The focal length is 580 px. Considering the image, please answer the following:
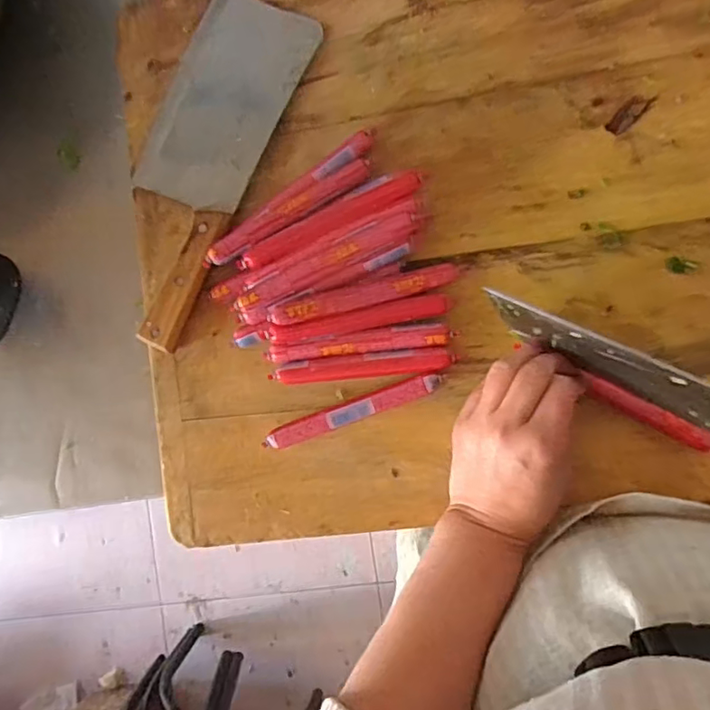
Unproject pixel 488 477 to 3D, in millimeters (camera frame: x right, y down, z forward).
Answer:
(85, 77, 366)

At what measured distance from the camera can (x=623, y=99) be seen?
0.423 m

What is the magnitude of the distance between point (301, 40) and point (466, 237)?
0.203 m

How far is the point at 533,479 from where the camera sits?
350 mm

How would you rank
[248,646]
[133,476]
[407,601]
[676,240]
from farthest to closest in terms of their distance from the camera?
[248,646] > [133,476] > [676,240] > [407,601]

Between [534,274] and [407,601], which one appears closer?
[407,601]

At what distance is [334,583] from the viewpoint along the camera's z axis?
1.306 meters

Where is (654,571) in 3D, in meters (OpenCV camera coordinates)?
(0.158, 0.114, 0.305)

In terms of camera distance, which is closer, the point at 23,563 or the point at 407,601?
the point at 407,601

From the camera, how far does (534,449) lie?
0.342 metres

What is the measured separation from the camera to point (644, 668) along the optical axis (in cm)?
19.4

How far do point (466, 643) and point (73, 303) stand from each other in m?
0.436

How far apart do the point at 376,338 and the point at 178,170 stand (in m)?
0.207

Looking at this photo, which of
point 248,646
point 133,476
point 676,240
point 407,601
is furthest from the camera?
point 248,646

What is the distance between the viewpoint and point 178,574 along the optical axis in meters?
1.341

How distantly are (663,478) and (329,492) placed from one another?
0.236m

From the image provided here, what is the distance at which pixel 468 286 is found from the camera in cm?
42.9

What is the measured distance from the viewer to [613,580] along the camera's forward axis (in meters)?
0.306

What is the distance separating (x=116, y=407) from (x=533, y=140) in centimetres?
41.7

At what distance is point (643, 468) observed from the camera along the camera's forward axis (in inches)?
15.95

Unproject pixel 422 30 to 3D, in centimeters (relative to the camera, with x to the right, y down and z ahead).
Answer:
(5.2, -25.0, 44.2)

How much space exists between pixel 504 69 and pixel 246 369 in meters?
0.301
